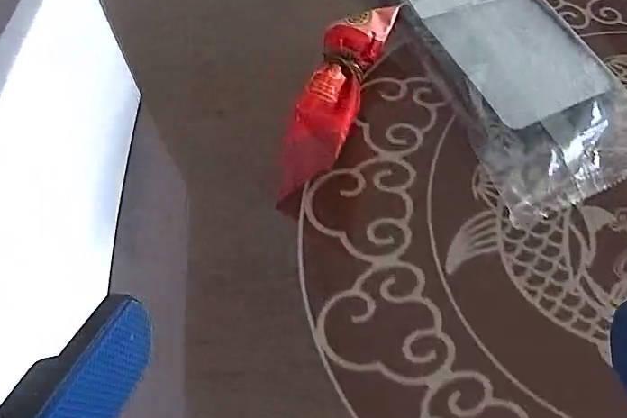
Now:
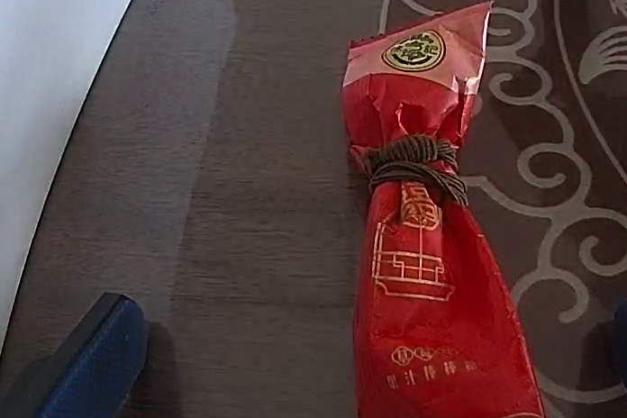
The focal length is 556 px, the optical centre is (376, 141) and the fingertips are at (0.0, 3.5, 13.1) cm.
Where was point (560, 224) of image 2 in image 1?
[434, 387]
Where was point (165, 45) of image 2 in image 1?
[144, 278]
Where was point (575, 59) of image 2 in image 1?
[442, 253]
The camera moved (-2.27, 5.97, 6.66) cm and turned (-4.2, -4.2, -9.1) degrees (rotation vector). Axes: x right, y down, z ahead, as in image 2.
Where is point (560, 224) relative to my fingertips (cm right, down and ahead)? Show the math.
In image 1: (434, 387)
Lens distortion: too large to triangulate
Depth ≈ 12.9 cm
Right of the camera ≈ 4.5 cm
Down from the camera ≈ 2.0 cm
Offset = (right, down, depth) − fingertips = (4.5, 2.0, 12.9) − (0.0, 3.5, 13.1) = (4.5, -1.5, -0.2) cm
Would closing now pinch that exact spot? maybe
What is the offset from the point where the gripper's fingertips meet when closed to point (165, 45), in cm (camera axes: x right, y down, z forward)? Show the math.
In image 1: (144, 278)
Lens distortion: too large to triangulate
Depth ≈ 16.4 cm
Right of the camera ≈ -6.6 cm
Down from the camera ≈ -3.0 cm
Offset = (right, down, depth) − fingertips = (-6.6, -3.0, 16.4) − (0.0, 3.5, 13.1) = (-6.6, -6.5, 3.3) cm
Would closing now pinch that exact spot? no
